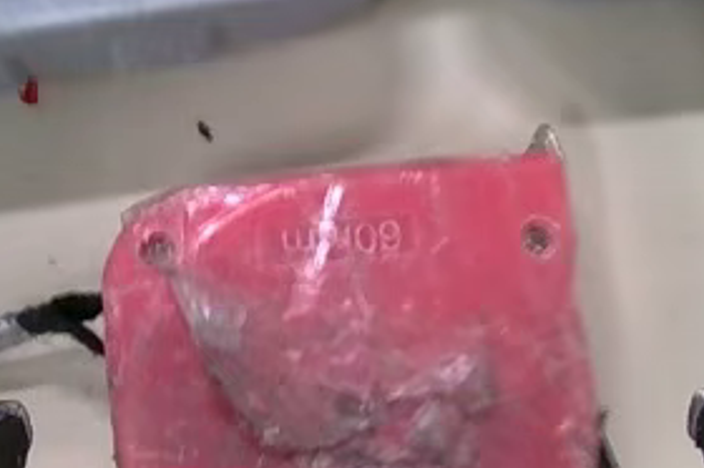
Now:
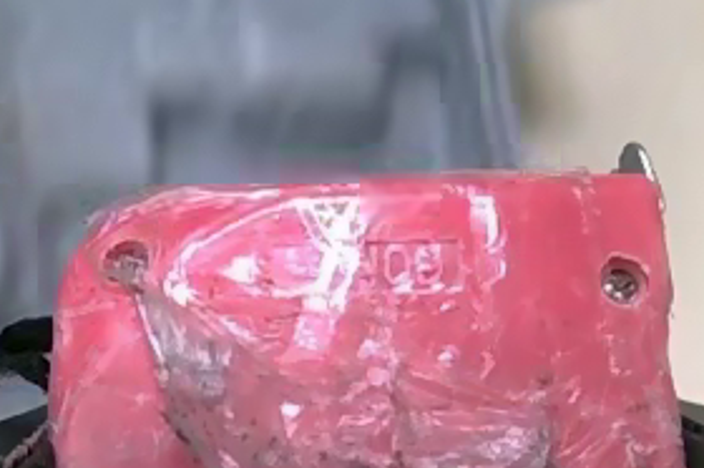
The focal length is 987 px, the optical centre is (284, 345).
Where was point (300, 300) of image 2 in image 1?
moved
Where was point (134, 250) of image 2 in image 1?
moved
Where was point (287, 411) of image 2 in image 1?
moved
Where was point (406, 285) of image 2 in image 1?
moved
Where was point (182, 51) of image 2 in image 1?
out of view
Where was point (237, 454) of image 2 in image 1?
moved
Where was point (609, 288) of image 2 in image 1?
moved
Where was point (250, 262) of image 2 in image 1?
moved
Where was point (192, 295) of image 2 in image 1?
moved
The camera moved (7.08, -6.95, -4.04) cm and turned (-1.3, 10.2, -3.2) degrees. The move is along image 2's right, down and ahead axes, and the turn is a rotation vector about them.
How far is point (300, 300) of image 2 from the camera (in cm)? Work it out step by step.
Same point in image 1: it moved, so can't triangulate
Estimated depth ≈ 8.4 cm
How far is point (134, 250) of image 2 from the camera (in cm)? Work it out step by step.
Same point in image 1: it moved, so can't triangulate
Estimated depth ≈ 8.8 cm
